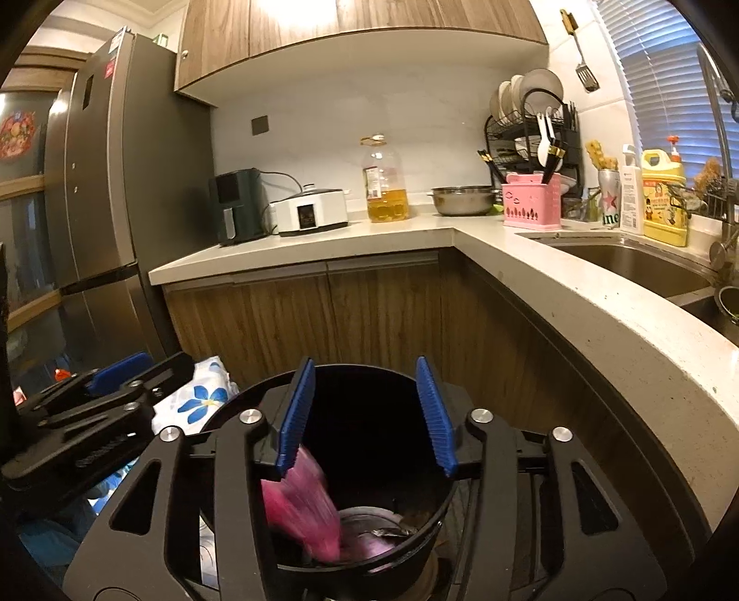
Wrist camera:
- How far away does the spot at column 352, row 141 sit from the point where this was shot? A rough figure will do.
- Its depth is about 43 in.
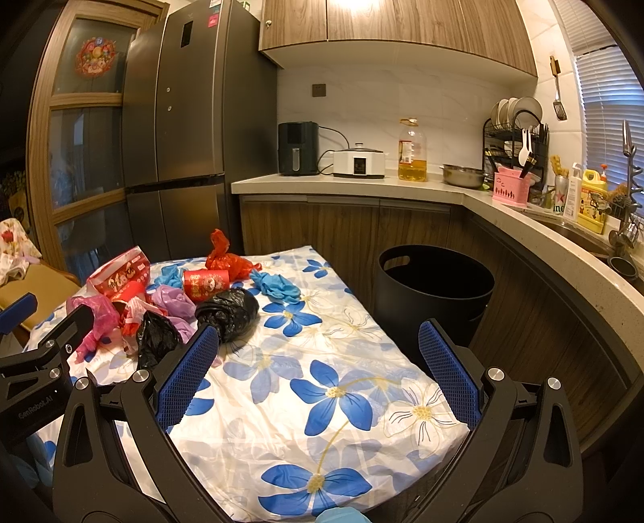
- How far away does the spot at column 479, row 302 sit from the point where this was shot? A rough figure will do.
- Its depth is about 12 in.
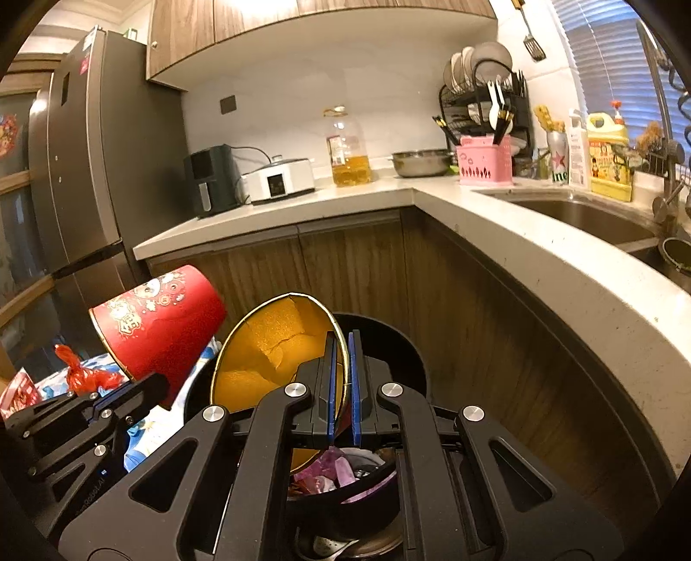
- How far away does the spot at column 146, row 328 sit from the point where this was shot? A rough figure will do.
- Its depth is about 5 in.
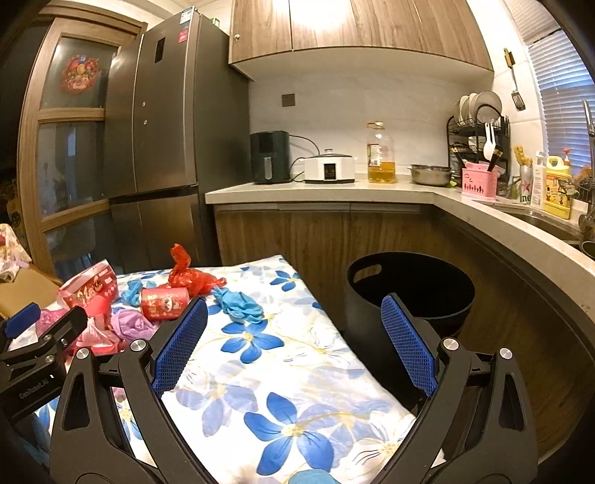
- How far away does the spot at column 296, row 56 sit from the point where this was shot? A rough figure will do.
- Its depth is about 37 in.
